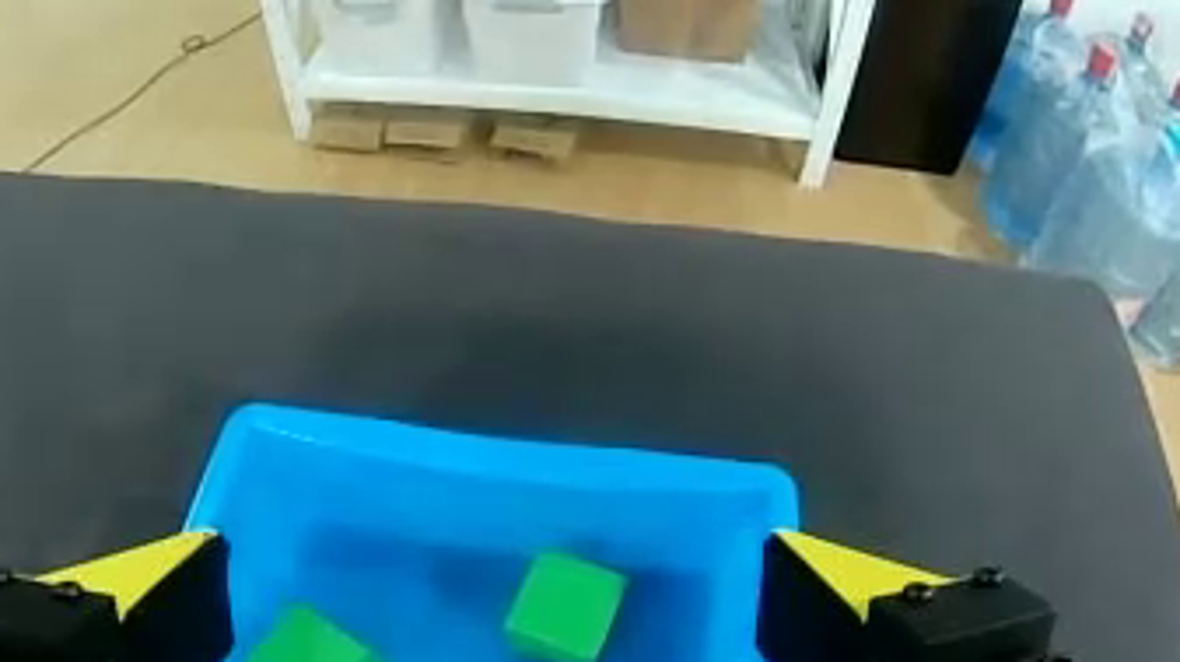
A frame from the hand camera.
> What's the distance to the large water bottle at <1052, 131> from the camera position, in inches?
44.0 in
